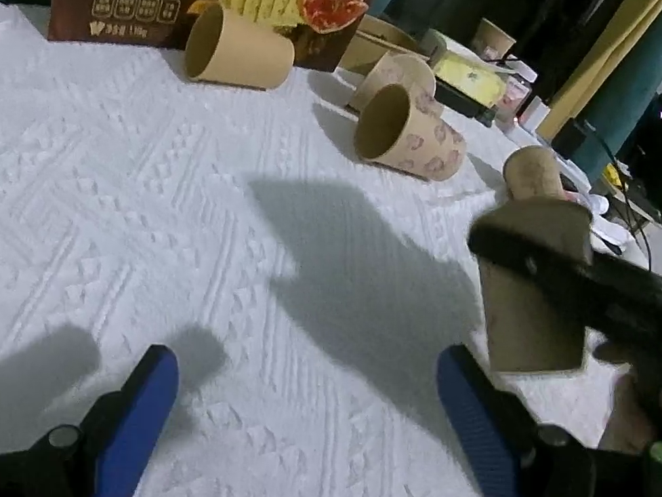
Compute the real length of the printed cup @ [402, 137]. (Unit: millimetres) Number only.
100

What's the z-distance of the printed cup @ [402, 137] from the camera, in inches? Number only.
12.6

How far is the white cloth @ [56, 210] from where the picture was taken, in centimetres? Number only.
18.8

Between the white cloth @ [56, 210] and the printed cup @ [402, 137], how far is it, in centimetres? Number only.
25.4

